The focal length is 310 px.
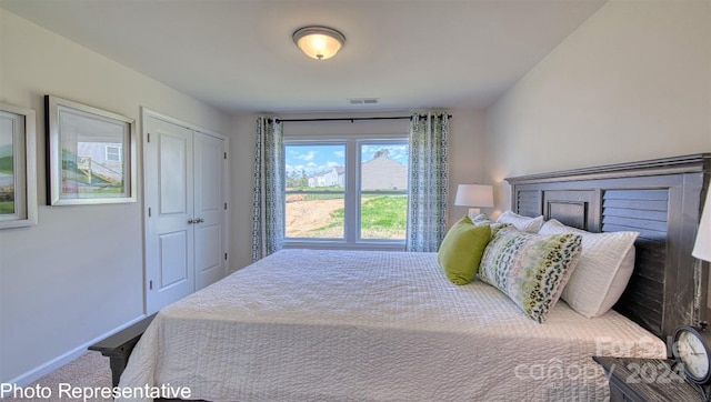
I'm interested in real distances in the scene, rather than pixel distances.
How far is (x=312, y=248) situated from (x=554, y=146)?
10.2 feet

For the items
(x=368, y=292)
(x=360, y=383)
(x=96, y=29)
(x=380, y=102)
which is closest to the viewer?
(x=360, y=383)

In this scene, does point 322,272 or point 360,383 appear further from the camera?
point 322,272

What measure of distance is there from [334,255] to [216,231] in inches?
90.0

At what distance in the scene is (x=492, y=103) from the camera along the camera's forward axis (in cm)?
371

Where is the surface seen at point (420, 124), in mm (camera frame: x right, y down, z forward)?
(846, -991, 4008)

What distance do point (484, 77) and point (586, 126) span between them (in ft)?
3.87

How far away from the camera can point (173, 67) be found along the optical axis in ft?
8.84

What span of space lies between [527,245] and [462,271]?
458 millimetres

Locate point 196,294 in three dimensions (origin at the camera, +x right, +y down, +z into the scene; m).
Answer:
(-0.89, 0.52, 1.71)

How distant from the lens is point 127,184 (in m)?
2.78

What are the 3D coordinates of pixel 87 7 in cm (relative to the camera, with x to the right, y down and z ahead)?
(-159, -115, 182)

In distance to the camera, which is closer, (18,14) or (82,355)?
(18,14)

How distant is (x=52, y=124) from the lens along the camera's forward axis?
83.4 inches

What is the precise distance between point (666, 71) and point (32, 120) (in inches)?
139

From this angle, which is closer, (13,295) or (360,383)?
(360,383)

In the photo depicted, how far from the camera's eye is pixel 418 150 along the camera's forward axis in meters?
4.04

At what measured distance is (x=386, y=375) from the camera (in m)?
1.31

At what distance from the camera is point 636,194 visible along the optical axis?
1422 mm

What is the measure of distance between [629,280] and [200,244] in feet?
13.3

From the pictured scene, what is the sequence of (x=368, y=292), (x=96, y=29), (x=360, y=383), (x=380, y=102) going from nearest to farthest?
(x=360, y=383), (x=368, y=292), (x=96, y=29), (x=380, y=102)

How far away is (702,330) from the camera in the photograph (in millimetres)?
1012

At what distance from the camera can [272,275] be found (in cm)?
207
